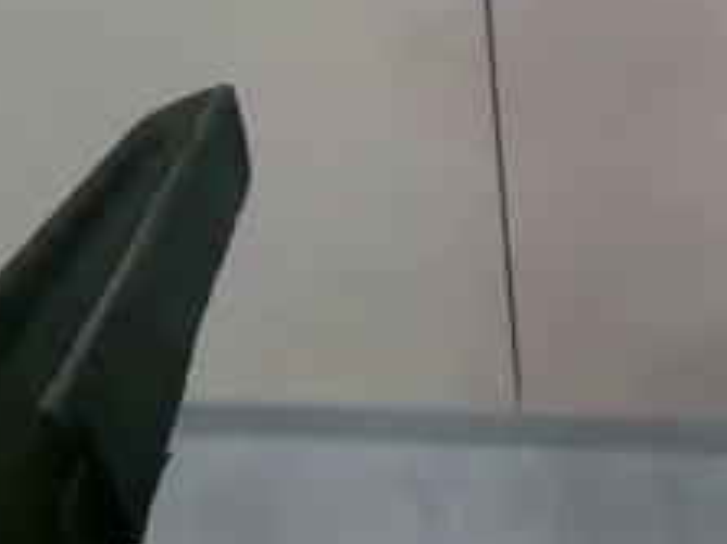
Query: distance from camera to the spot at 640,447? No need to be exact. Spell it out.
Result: nine hundred six millimetres
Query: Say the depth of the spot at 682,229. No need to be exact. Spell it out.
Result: six hundred forty-nine millimetres
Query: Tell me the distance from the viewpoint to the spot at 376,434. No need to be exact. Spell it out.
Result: nine hundred sixty-two millimetres
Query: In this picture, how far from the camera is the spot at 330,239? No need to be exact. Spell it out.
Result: seven hundred eleven millimetres
